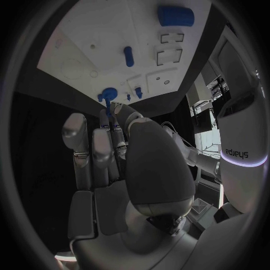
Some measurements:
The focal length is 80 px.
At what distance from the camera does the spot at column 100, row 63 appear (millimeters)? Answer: 139 mm.
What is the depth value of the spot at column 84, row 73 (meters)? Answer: 0.155 m.
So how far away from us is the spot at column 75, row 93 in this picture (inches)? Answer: 8.2 in.
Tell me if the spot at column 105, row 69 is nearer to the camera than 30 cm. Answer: Yes.
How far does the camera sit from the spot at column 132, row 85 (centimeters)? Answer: 25.1 cm.
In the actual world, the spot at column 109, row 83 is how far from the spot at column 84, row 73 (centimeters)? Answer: 8.4 cm.
